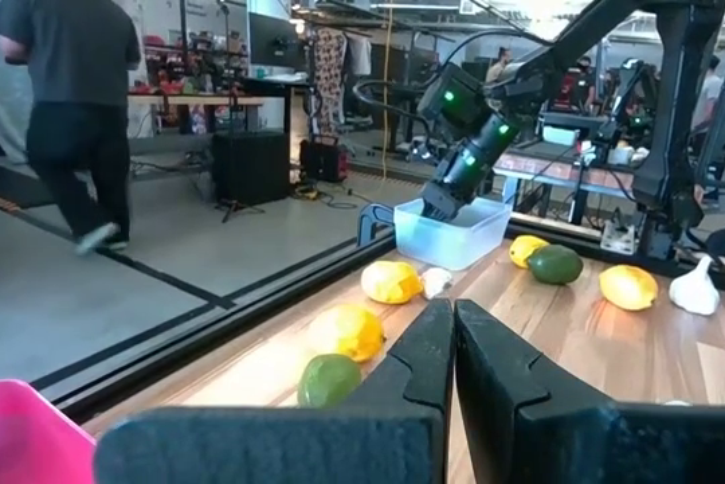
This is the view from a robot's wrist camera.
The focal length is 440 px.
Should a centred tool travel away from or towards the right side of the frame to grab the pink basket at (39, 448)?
away from
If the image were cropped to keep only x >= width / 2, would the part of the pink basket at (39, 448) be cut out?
yes
